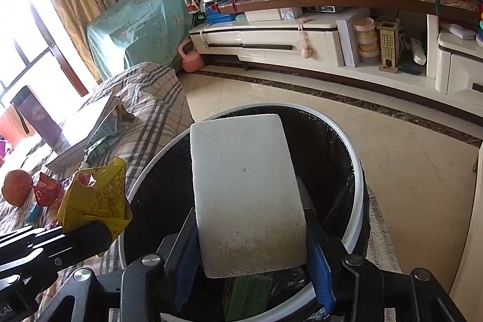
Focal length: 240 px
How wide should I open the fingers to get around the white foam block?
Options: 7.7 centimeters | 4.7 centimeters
4.7 centimeters
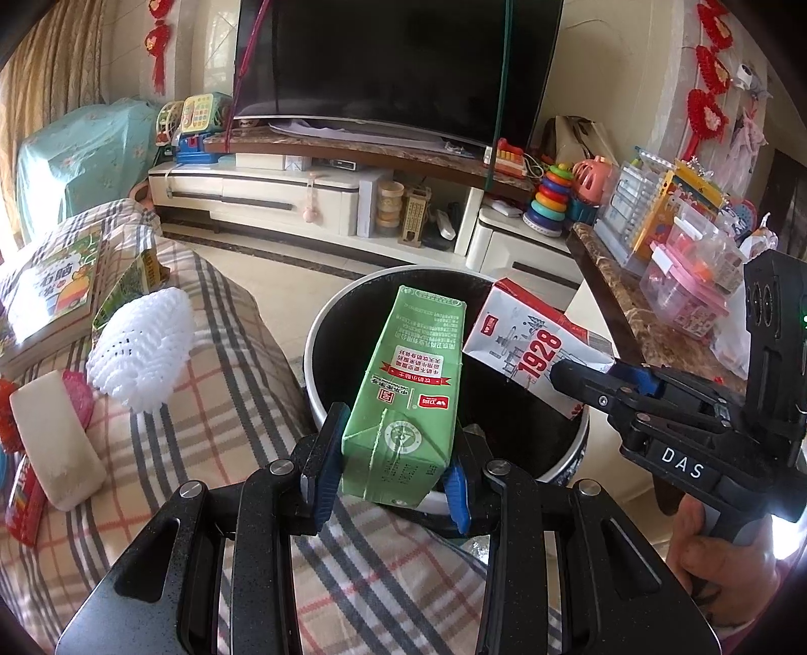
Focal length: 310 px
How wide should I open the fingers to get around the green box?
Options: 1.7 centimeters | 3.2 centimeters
3.2 centimeters
